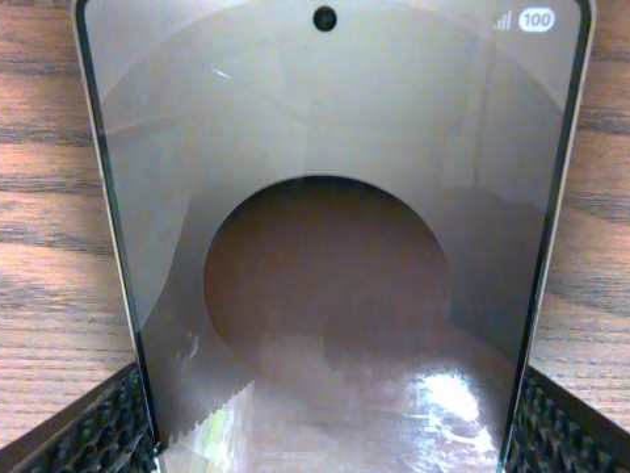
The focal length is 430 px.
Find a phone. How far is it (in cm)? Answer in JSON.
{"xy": [334, 135], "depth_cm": 7.0}
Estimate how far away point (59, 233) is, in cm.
8.5
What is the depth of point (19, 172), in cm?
8.0
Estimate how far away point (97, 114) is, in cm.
7.0
